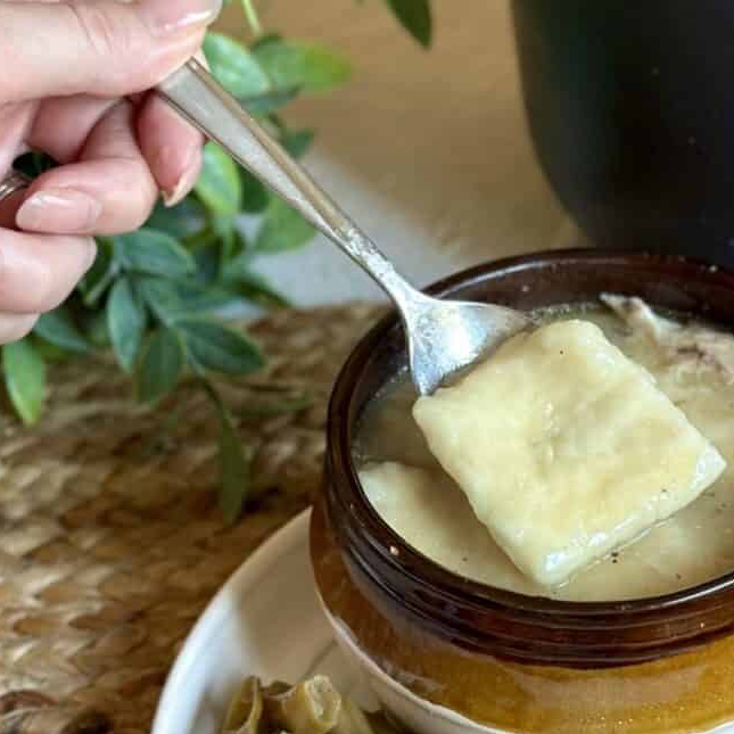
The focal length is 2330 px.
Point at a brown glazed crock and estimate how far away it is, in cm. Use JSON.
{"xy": [628, 636], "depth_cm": 47.7}
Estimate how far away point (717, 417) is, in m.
0.539
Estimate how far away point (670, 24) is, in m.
0.576
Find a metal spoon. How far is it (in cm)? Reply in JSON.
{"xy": [279, 173], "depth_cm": 52.5}
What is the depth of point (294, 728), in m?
0.509
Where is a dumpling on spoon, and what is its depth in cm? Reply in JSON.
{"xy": [566, 447], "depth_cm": 50.8}
